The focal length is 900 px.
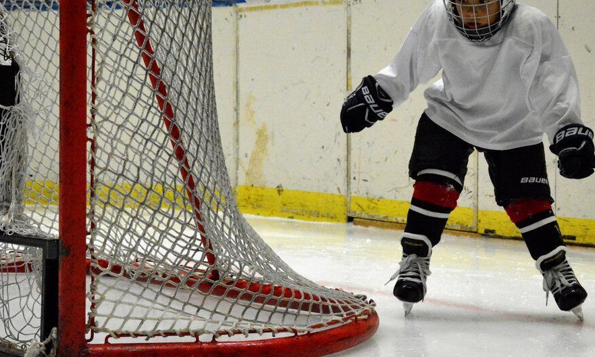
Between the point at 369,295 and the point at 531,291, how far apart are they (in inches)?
22.3

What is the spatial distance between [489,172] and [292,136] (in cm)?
255

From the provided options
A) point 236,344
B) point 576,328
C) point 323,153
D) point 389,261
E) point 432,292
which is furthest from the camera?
point 323,153

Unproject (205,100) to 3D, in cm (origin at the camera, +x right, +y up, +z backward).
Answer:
(-24, 20, -233)

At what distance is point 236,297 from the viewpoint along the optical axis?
2.46 meters

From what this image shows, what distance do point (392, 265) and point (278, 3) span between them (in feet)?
7.13

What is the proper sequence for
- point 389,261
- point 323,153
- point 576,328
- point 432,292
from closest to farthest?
point 576,328 < point 432,292 < point 389,261 < point 323,153

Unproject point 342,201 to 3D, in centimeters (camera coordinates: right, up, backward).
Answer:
(25, -13, -504)

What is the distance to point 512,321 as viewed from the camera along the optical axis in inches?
103

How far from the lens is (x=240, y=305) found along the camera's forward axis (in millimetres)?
2360

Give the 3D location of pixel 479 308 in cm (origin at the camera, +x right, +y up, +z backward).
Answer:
(57, -41, -281)

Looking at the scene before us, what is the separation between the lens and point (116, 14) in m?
2.07

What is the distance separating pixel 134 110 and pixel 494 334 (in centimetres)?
115

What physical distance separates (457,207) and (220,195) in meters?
2.58

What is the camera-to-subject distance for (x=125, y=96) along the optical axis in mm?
2046

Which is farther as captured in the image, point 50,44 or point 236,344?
point 50,44

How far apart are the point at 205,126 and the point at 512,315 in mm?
1115

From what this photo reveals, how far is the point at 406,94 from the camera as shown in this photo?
8.90 feet

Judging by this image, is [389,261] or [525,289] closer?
[525,289]

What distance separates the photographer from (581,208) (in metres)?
4.17

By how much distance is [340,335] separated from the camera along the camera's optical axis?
7.25 feet

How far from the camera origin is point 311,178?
5.17m
